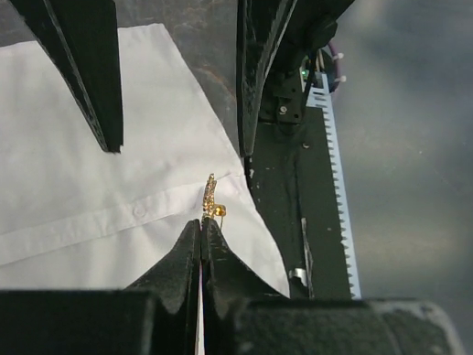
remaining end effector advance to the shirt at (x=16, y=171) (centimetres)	15.9
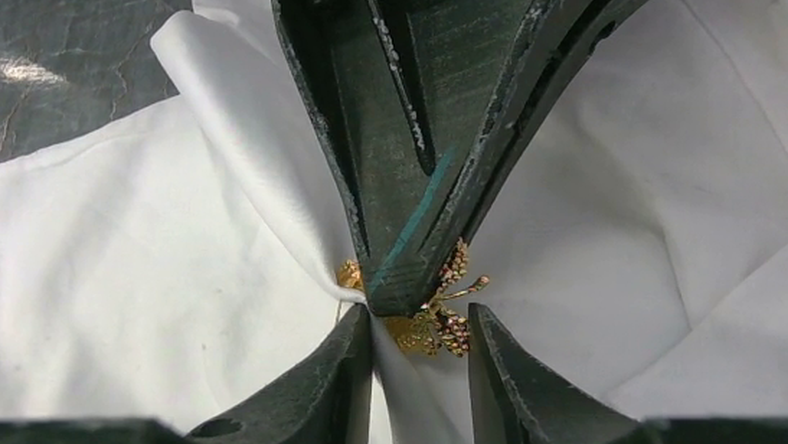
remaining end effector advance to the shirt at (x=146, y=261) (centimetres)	5.7
